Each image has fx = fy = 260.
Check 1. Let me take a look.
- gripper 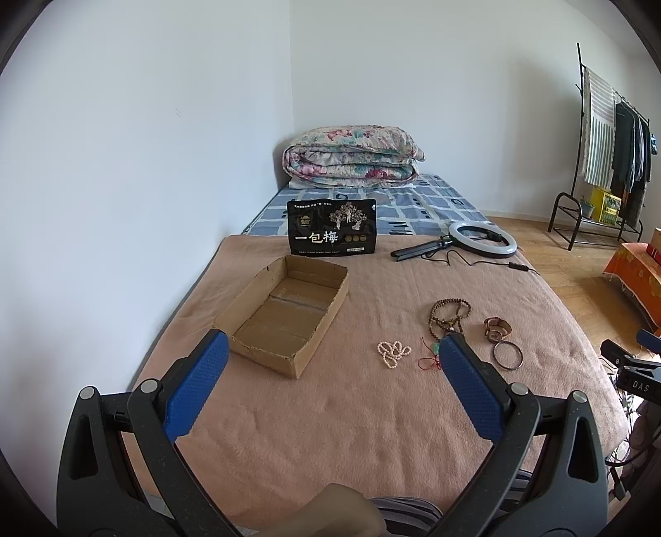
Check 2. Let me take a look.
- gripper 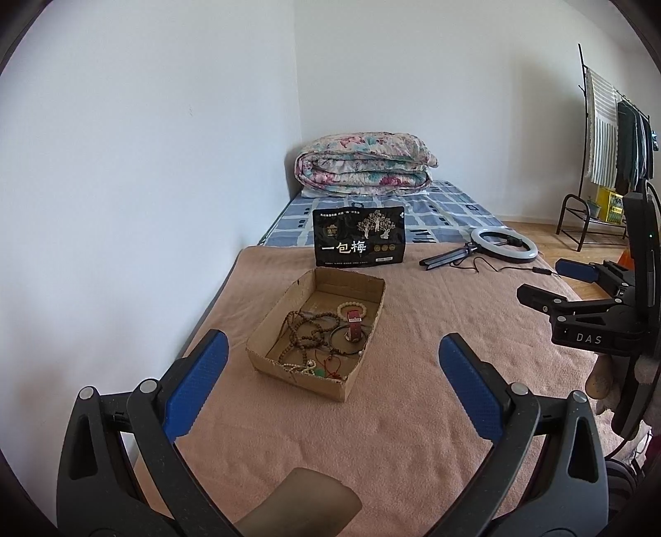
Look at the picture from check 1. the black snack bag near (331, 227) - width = 6.1 inches
